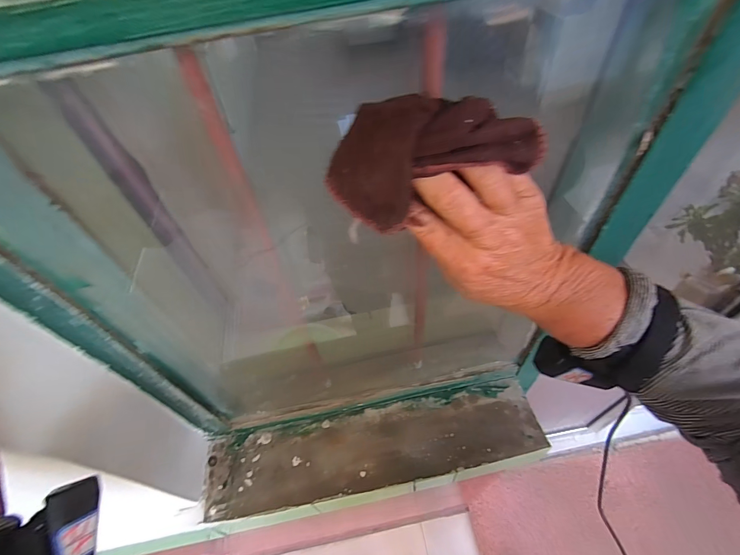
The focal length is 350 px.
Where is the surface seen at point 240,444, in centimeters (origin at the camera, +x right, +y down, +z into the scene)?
(-21.3, 27.4, 57.0)

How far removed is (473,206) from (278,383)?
527 mm

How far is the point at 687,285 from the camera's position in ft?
5.299

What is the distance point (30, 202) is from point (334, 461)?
483 mm

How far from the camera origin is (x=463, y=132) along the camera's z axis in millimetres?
192

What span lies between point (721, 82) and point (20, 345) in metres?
0.557

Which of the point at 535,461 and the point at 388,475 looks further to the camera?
the point at 535,461

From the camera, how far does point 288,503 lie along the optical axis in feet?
1.674

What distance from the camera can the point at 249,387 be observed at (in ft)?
2.012

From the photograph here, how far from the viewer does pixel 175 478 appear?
18.56 inches

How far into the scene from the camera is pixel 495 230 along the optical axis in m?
0.229

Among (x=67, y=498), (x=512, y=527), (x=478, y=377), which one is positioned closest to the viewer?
(x=67, y=498)

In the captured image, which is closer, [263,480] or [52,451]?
[52,451]

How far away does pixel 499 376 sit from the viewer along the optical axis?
0.594 m

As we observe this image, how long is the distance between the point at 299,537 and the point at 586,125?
1.563 m

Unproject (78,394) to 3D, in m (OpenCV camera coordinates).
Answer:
(-0.280, 0.113, 0.334)

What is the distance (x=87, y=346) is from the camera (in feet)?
1.086

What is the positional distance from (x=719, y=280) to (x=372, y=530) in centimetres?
179.9

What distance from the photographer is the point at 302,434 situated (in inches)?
22.48

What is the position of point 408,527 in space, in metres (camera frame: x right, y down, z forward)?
(0.142, 0.928, 1.291)

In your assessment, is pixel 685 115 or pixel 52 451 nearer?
pixel 685 115

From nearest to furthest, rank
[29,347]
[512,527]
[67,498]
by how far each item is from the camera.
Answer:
1. [67,498]
2. [29,347]
3. [512,527]

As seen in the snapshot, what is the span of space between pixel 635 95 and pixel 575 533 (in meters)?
1.509
